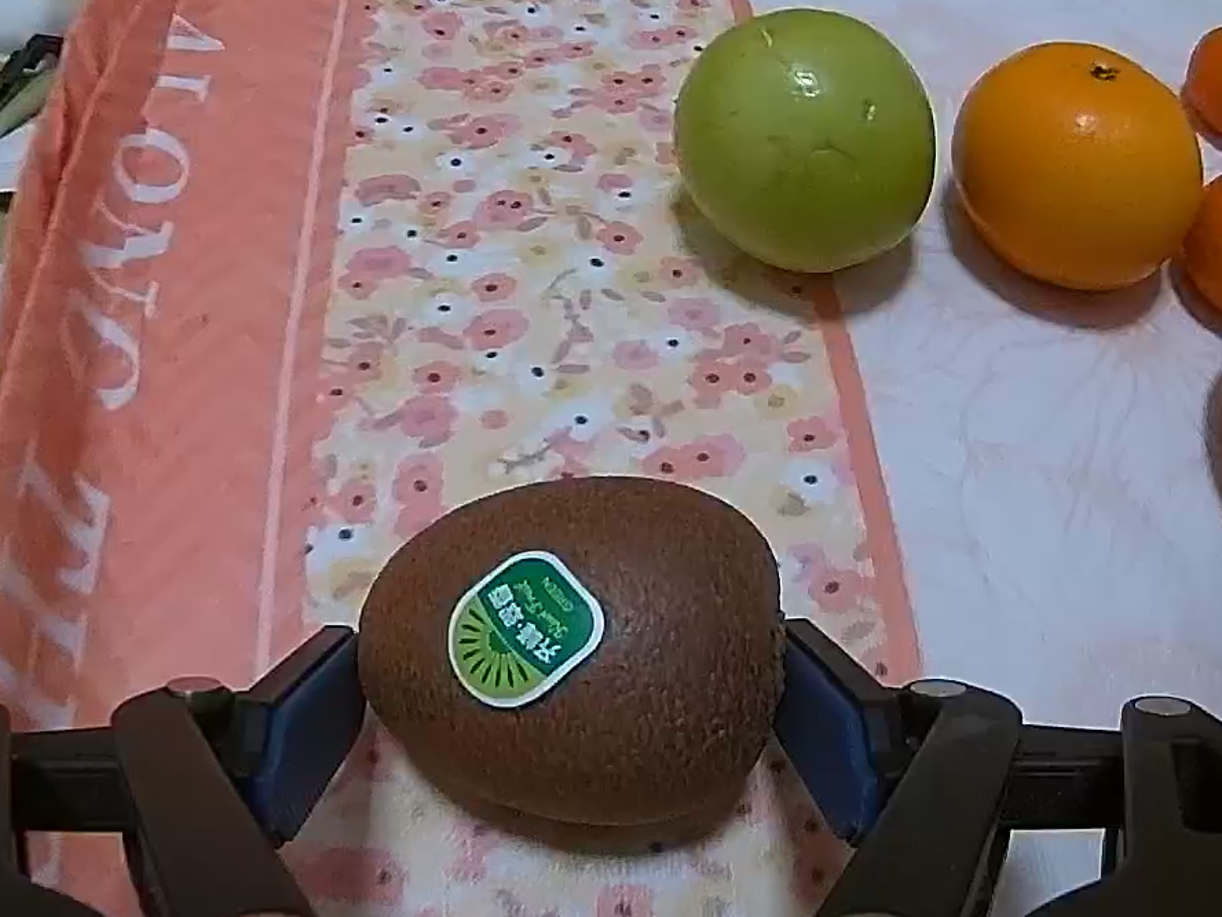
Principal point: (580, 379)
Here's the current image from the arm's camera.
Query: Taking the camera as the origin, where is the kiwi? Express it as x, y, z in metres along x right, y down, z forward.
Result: 0.000, 0.032, 0.127
